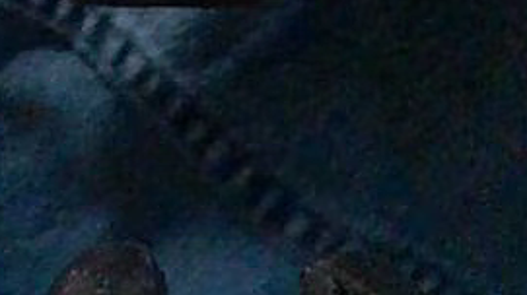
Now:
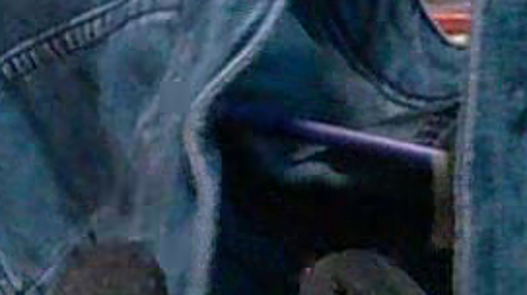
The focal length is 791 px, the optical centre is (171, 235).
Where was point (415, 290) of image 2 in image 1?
on the gripper
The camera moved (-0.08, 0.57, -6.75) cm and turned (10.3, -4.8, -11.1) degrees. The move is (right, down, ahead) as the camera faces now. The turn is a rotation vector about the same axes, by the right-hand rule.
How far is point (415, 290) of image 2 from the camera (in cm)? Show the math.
Same point in image 1: it moves with the camera, so can't triangulate
Depth by eye: about 8.3 cm
